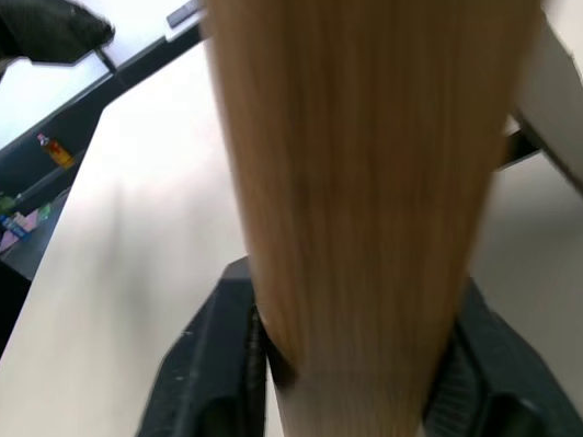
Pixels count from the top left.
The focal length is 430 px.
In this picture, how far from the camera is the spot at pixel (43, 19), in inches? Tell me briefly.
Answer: The camera sees the spot at pixel (43, 19) at a depth of 6.5 inches.
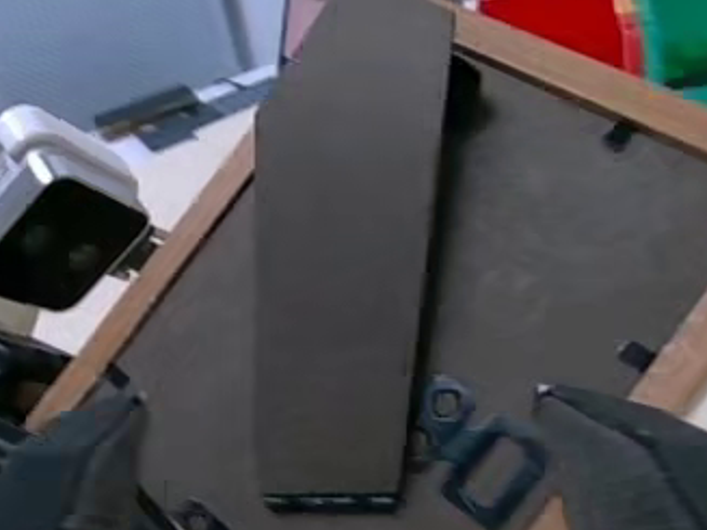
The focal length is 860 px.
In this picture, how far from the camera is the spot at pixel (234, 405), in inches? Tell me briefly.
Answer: The camera sees the spot at pixel (234, 405) at a depth of 7.2 inches.
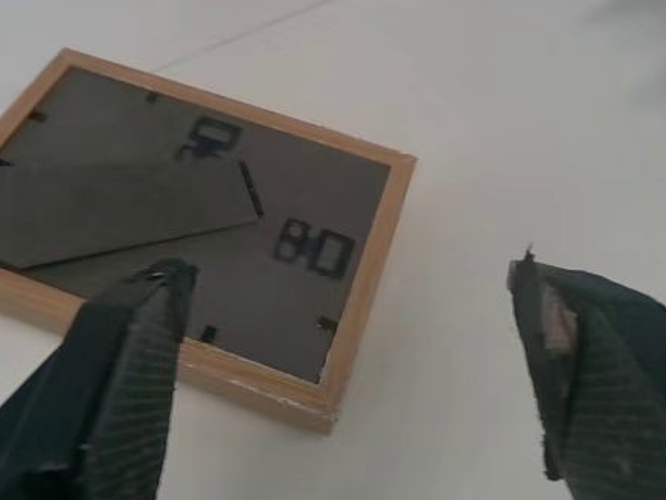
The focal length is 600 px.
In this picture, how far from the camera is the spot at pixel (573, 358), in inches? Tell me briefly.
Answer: The camera sees the spot at pixel (573, 358) at a depth of 3.3 inches.
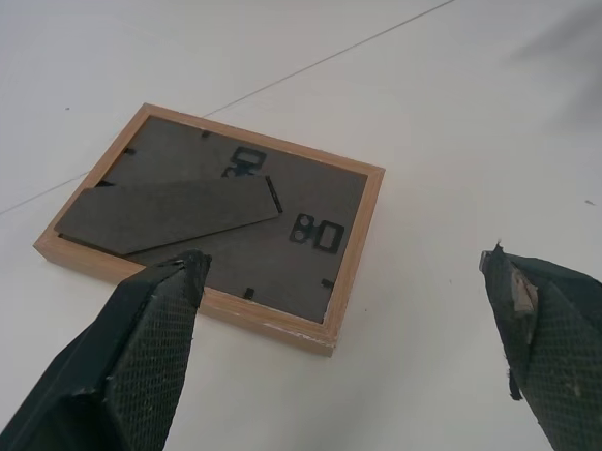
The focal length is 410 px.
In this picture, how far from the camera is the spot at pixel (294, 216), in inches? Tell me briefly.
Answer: The camera sees the spot at pixel (294, 216) at a depth of 8.9 inches.
